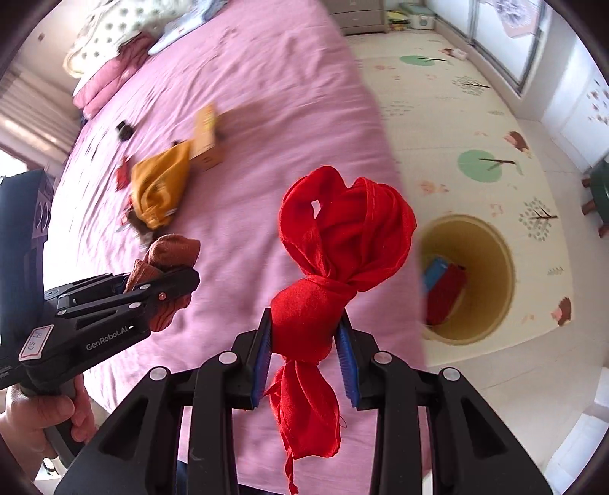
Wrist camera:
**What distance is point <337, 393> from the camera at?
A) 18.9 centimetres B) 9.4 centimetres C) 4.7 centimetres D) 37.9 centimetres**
A

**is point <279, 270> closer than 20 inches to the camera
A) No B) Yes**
B

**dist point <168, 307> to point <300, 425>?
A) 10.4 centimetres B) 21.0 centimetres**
A

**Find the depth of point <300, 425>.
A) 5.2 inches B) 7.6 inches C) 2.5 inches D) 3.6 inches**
D

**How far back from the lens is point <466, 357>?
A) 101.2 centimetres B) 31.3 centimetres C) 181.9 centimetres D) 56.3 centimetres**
D

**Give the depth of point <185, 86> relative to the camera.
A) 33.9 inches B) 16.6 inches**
B

